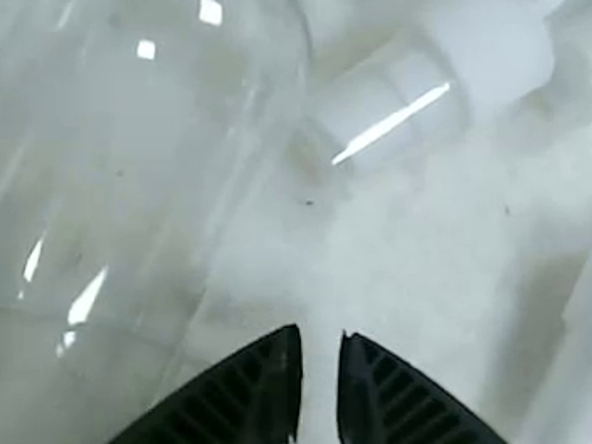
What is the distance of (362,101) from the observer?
128 millimetres

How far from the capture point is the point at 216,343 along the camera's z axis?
0.457ft

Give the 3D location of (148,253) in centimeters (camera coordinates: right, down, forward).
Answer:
(-2.6, 0.6, 13.9)

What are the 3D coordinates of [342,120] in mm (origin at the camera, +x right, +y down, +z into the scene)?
(8, -17, 128)

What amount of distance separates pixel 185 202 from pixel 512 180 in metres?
0.063

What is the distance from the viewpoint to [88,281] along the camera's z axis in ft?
0.452

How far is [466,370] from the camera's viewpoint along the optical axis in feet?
0.471

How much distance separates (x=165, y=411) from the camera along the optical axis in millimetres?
107

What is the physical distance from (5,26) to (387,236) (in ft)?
0.254

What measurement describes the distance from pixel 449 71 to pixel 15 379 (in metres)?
0.091

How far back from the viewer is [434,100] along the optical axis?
12.8cm

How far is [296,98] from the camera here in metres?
0.144

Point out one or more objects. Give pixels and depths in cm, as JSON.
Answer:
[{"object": "bottle", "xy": [100, 157], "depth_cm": 14.0}]

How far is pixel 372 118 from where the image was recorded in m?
0.127

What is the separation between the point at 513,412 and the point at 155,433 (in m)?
0.074
